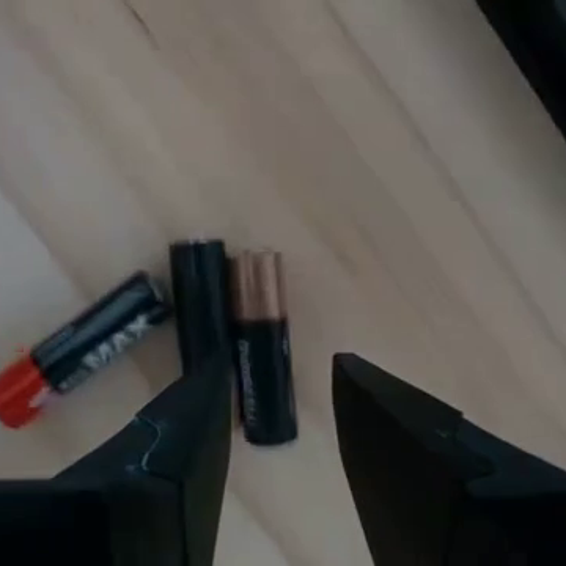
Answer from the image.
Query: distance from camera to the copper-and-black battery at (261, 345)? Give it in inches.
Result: 5.0 in
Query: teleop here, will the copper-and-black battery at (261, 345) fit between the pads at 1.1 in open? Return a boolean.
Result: true
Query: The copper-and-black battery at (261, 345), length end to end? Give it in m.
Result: 0.048 m
